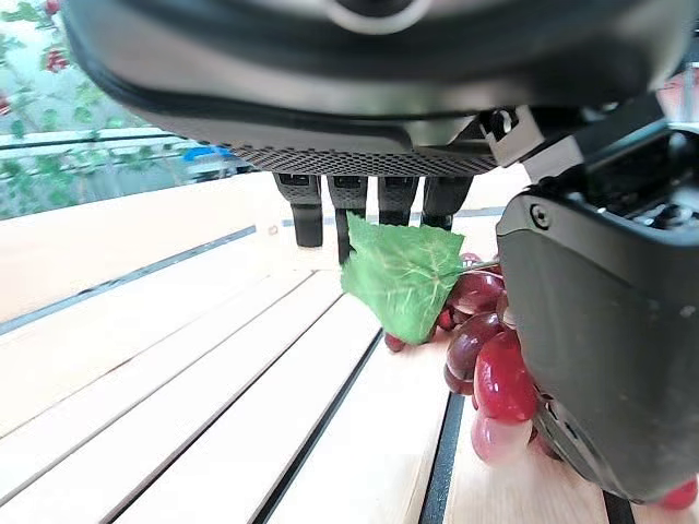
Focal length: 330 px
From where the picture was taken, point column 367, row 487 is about 14.6 cm away.
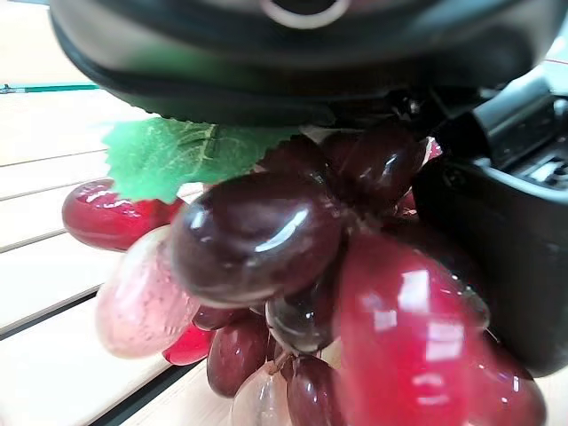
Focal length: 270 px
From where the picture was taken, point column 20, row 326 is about 13.3 cm away.
